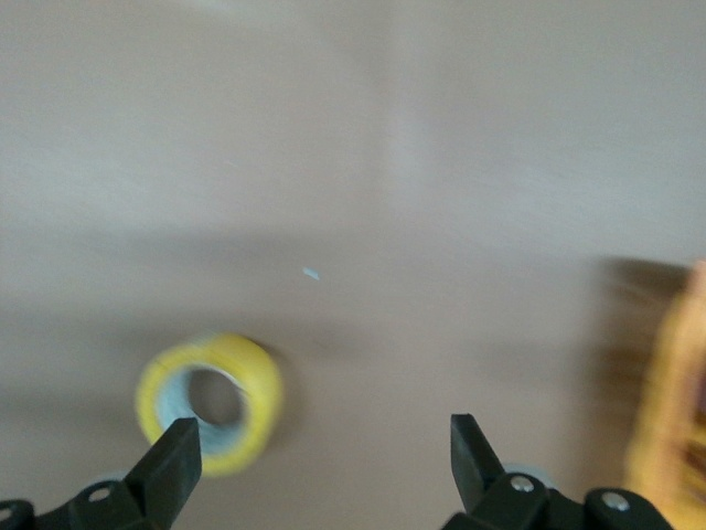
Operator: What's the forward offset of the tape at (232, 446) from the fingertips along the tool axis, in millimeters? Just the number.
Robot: 181
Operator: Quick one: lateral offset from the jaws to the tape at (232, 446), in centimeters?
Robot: left: 9.1
